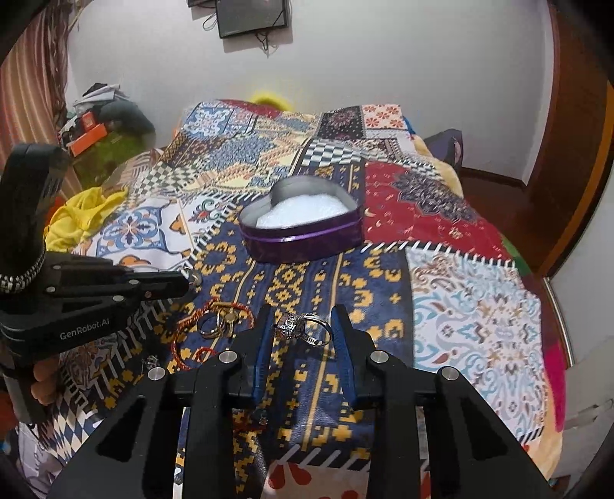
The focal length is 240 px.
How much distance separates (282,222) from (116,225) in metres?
0.20

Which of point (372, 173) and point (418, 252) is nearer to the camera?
point (418, 252)

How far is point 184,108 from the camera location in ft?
4.11

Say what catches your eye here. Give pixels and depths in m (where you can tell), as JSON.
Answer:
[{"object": "wooden door", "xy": [576, 134]}, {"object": "silver ring", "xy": [303, 334]}, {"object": "bedspread", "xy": [480, 299], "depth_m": 0.126}]

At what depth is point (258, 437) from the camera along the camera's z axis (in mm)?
94

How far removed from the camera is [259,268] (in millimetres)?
193

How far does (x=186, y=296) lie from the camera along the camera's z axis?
180 millimetres

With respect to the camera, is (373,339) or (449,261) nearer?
(373,339)

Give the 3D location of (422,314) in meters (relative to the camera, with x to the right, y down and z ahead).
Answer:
(0.076, 0.037, 0.129)

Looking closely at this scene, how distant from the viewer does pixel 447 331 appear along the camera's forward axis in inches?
4.63

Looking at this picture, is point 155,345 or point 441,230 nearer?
point 155,345

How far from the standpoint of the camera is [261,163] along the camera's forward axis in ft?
1.10

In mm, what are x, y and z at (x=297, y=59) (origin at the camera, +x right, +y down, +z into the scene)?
(-8, -1106, 1014)

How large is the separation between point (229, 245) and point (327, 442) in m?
0.18

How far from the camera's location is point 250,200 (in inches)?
11.06

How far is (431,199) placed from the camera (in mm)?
225

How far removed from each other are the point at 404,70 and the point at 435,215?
1.36 meters
